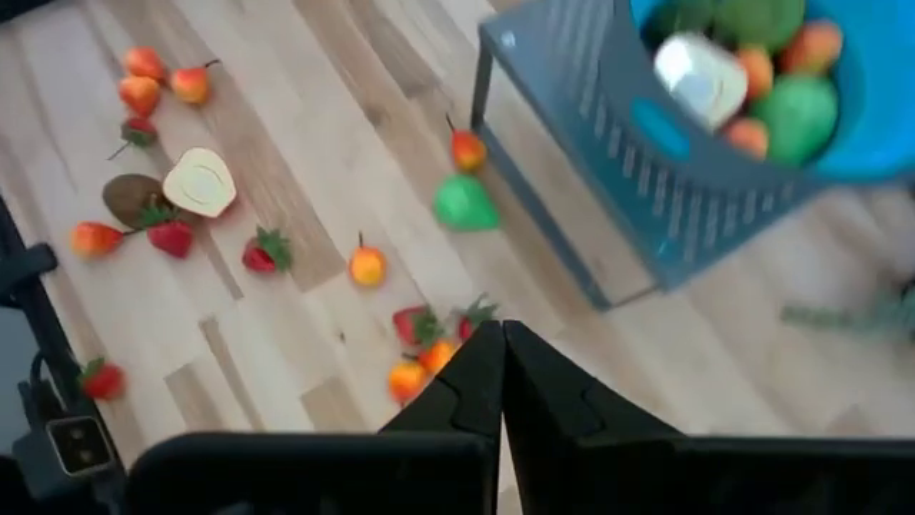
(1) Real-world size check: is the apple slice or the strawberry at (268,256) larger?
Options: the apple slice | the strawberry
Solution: the apple slice
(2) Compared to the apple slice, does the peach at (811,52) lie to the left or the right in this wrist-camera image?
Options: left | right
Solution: right
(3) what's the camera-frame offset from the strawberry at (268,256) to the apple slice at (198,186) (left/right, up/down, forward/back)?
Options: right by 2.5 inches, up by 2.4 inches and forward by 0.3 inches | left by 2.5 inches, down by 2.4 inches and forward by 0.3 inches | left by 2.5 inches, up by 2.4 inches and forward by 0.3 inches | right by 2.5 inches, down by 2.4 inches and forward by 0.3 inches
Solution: left by 2.5 inches, up by 2.4 inches and forward by 0.3 inches
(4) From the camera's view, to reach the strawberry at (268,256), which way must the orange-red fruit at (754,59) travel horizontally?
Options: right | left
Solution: left
